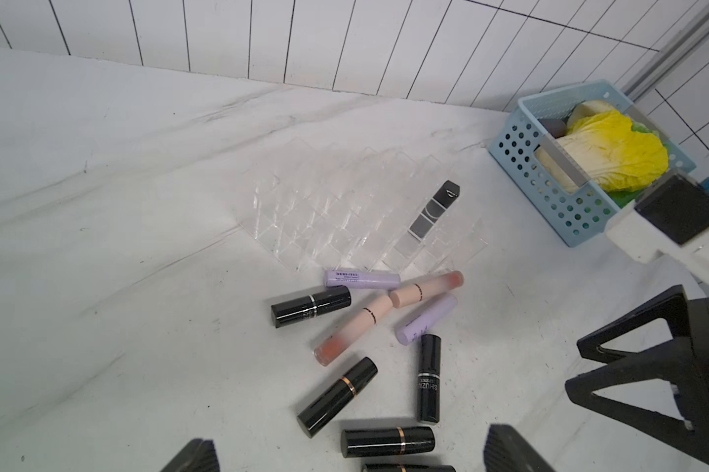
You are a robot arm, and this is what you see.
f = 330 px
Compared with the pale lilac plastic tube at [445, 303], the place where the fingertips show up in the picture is lower.
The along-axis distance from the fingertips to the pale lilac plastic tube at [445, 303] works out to 23.9 centimetres.
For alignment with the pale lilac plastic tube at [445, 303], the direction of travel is right.
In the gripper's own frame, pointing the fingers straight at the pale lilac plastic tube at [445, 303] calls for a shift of 12.3 centimetres right and 11.2 centimetres down.
